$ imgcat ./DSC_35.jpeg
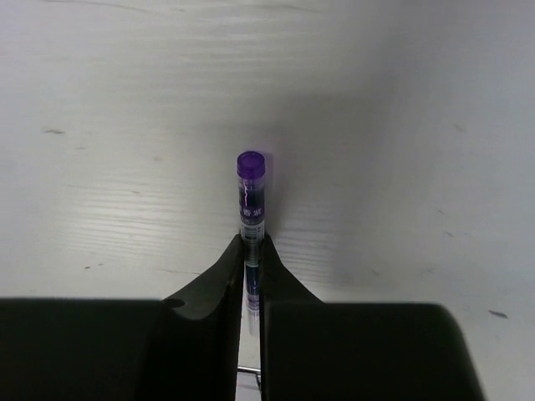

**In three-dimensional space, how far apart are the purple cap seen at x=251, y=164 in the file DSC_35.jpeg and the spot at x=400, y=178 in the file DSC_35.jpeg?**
51mm

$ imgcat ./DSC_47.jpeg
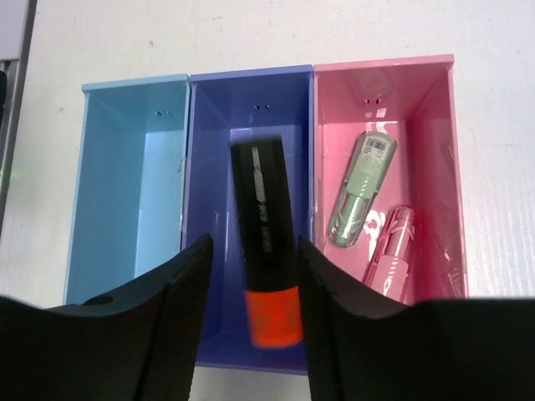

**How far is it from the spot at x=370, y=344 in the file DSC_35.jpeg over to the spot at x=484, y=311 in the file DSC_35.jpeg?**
175mm

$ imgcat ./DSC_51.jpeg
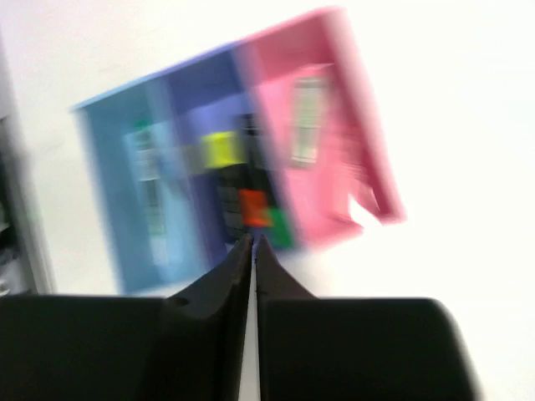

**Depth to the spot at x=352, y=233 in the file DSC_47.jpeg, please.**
230mm

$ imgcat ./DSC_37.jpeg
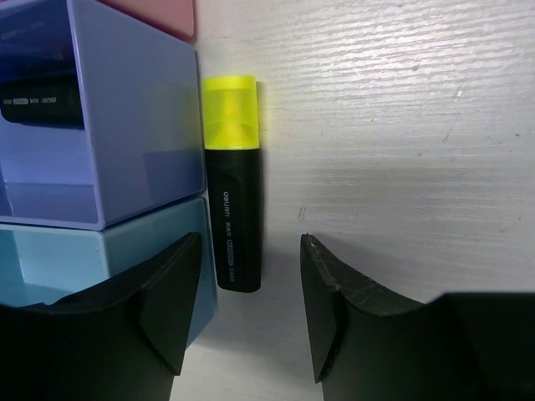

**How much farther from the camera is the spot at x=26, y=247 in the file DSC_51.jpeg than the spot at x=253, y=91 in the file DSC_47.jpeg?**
145mm

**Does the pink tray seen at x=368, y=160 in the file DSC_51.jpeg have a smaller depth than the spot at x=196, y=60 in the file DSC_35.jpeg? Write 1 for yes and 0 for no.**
0

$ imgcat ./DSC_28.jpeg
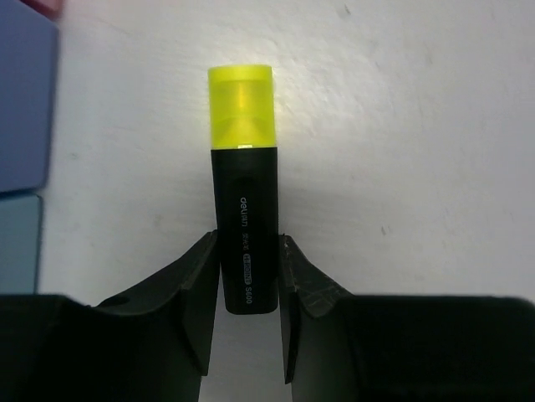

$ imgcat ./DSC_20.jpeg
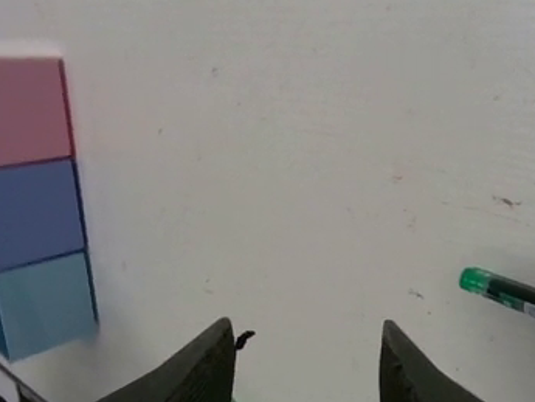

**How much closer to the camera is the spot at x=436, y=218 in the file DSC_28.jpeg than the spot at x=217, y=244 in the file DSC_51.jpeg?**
129mm

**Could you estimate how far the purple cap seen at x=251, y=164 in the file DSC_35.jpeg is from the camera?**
110mm

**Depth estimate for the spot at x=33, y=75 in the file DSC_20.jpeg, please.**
455mm

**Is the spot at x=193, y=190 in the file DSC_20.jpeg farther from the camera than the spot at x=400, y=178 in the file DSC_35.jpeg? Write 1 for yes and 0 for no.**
1

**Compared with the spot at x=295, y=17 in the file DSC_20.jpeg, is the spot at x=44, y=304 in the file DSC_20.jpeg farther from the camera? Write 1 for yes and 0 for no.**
1

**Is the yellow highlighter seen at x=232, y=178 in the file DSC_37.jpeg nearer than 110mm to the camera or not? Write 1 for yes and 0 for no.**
0

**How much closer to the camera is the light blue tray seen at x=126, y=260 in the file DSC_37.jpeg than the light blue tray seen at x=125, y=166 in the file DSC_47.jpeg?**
131mm

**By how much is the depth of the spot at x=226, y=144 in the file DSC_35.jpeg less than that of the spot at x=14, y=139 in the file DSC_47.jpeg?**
199mm

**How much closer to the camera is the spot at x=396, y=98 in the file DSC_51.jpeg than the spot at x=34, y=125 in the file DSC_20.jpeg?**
163mm

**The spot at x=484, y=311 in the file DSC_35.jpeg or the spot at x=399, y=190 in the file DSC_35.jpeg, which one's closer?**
The spot at x=399, y=190 in the file DSC_35.jpeg

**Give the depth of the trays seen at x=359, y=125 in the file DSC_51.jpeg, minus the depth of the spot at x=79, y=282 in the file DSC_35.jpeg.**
72mm

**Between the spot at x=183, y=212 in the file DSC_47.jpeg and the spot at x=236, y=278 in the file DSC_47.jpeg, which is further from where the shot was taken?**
The spot at x=236, y=278 in the file DSC_47.jpeg

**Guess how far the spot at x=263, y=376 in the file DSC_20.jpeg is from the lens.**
359mm

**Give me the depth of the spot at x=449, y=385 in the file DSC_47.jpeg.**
33mm

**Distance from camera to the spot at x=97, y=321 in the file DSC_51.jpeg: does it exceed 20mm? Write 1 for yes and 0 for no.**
1

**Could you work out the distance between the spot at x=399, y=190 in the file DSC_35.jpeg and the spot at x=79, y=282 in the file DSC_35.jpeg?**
204mm

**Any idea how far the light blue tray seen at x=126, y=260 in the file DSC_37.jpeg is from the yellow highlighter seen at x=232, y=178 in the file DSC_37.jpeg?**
58mm

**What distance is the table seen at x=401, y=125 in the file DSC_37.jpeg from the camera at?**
137mm

